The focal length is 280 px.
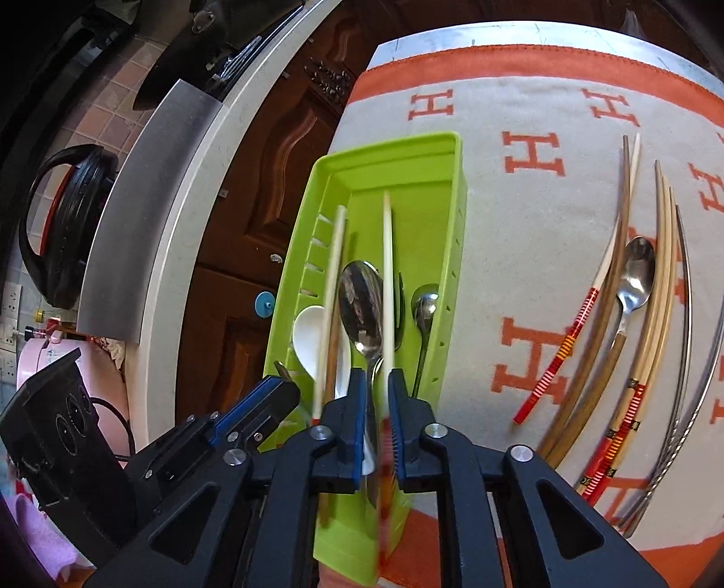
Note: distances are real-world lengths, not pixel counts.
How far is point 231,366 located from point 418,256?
11.53 inches

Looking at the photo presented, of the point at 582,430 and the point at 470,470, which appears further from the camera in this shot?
the point at 582,430

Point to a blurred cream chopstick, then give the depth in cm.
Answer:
(387,271), 16.7 cm

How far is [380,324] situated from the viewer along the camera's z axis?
6.63 inches

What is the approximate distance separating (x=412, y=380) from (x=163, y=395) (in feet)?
0.873

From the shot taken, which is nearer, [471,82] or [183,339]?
[471,82]

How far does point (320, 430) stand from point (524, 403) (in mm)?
122

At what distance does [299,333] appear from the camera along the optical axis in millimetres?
198

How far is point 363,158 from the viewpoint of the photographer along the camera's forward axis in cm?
18.8

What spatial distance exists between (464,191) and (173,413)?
0.357 metres

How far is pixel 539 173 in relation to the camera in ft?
0.507

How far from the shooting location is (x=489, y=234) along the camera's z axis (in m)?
0.169

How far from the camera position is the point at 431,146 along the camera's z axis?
158mm

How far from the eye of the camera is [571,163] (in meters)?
0.142

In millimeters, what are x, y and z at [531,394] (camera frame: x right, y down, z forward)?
(91, 49, 138)

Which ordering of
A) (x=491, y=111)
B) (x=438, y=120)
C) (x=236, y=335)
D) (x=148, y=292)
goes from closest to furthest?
(x=491, y=111) < (x=438, y=120) < (x=148, y=292) < (x=236, y=335)

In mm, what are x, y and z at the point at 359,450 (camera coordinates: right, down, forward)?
(-5, 42, 76)

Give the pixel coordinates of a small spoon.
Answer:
[636,276]

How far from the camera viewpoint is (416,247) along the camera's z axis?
19.3cm
